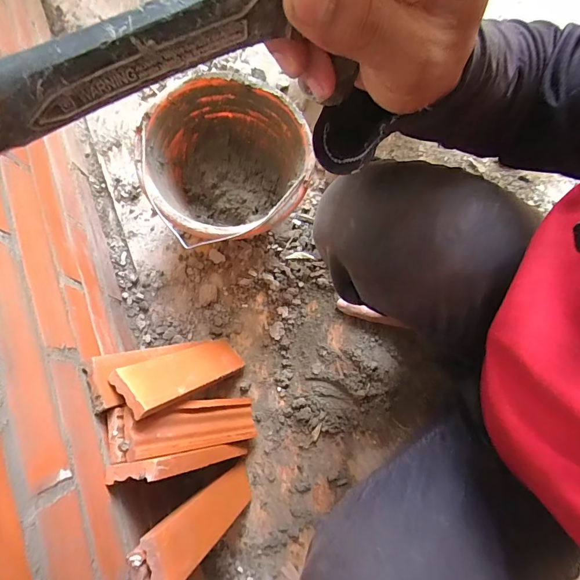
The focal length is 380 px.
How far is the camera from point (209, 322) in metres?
0.655

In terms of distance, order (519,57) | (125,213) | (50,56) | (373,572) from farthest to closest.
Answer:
(125,213) > (373,572) > (519,57) > (50,56)

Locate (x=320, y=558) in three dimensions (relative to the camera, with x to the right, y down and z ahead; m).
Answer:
(0.025, 0.221, 0.313)

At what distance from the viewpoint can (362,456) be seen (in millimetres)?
623

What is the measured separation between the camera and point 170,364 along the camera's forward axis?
50.8 centimetres

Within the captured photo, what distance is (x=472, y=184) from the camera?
321mm

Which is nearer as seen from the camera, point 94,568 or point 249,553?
point 94,568

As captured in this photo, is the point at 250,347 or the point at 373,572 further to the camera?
the point at 250,347

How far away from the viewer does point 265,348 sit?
0.654 metres

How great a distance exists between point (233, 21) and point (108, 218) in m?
0.654

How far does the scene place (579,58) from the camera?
0.275 m

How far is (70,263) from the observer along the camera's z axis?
1.668ft

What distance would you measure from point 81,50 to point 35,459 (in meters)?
0.326

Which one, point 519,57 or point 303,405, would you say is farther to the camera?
point 303,405

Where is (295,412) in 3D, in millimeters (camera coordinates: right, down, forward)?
(9, 201, 626)

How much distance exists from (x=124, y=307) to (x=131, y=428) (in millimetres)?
281

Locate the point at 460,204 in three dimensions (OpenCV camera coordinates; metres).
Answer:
(0.137, -0.069, 0.306)

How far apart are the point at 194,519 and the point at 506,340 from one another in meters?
0.404

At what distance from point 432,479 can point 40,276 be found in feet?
1.488

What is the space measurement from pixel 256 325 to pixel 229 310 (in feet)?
0.172

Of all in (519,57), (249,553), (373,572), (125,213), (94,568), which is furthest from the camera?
(125,213)

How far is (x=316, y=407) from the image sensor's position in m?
0.632

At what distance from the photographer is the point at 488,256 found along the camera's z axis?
0.320 m
